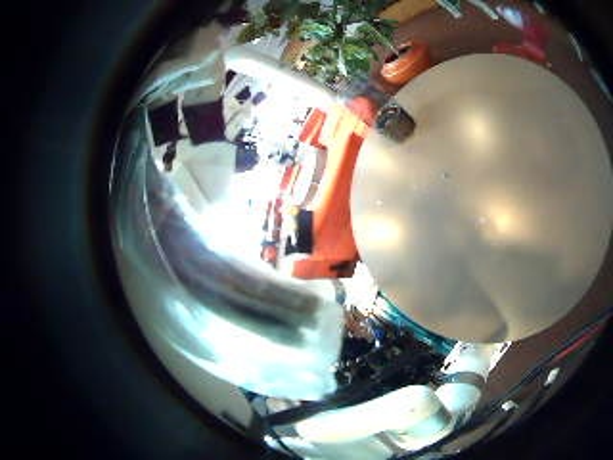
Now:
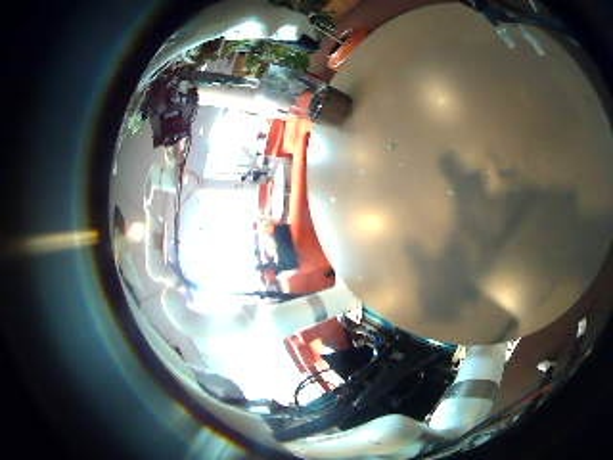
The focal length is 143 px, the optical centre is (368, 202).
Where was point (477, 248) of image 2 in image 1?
[491, 267]
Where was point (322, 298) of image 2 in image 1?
[345, 284]
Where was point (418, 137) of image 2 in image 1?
[468, 177]
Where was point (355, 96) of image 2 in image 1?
[418, 121]
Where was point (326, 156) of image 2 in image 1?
[382, 166]
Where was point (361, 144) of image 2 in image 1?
[417, 166]
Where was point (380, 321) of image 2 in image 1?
[390, 315]
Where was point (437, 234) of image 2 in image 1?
[465, 252]
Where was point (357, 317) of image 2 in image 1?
[366, 309]
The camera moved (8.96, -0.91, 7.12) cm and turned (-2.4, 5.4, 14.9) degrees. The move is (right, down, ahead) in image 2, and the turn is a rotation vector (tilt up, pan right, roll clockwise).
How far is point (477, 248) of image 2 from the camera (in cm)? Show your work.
In image 1: (491, 267)
Lens distortion: too large to triangulate
Estimated depth ≈ 16.5 cm
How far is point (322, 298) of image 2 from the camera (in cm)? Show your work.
In image 1: (345, 284)
Lens distortion: too large to triangulate
Estimated depth ≈ 38.1 cm
